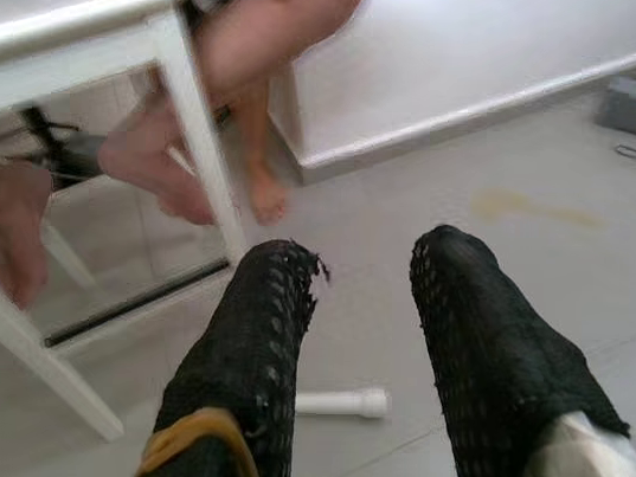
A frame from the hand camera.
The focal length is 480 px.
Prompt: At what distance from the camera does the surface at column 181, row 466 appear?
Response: 9.1cm

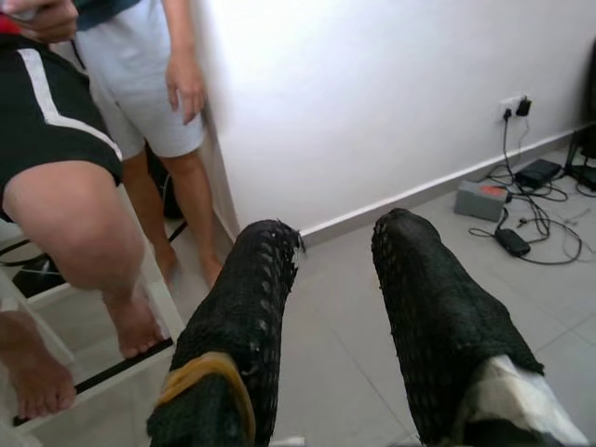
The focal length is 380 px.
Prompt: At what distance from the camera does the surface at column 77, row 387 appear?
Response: 68.3cm

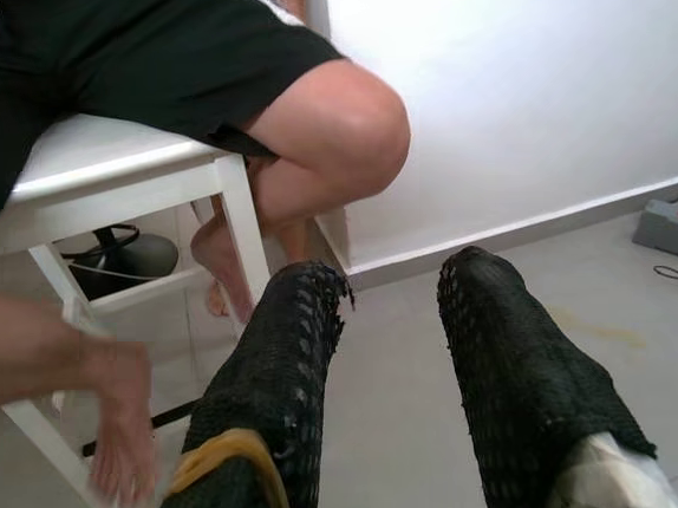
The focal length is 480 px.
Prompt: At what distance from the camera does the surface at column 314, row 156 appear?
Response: 49.0cm

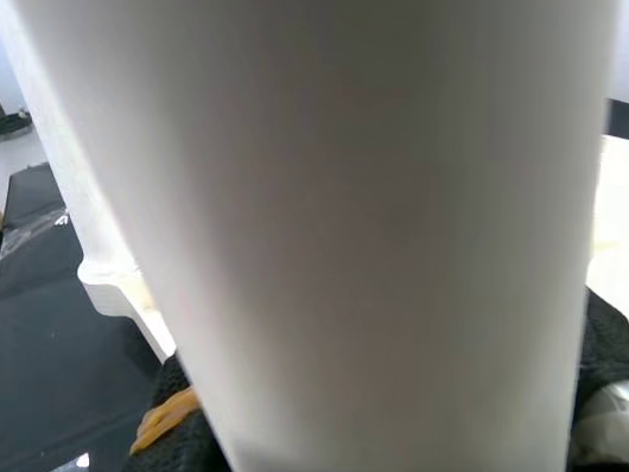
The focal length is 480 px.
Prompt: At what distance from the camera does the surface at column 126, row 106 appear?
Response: 4.6cm

